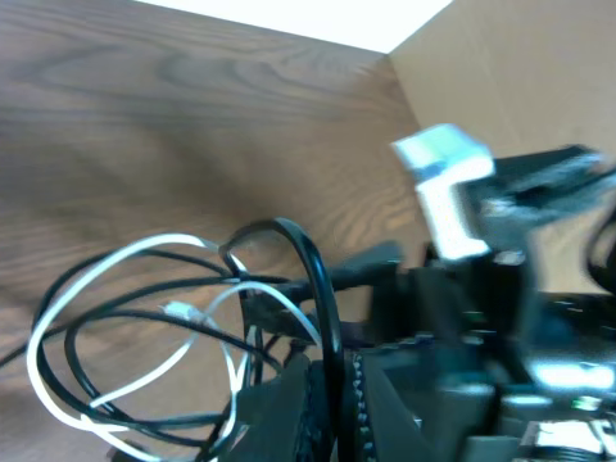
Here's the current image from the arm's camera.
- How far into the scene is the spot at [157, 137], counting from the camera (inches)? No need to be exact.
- 17 inches.
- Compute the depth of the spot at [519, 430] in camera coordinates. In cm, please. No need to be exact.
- 13 centimetres.
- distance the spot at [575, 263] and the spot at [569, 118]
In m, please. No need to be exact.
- 0.26 metres.
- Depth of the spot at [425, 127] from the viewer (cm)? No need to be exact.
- 86 centimetres.
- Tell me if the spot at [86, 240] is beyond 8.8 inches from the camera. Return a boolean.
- True
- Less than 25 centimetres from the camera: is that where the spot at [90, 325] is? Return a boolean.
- False
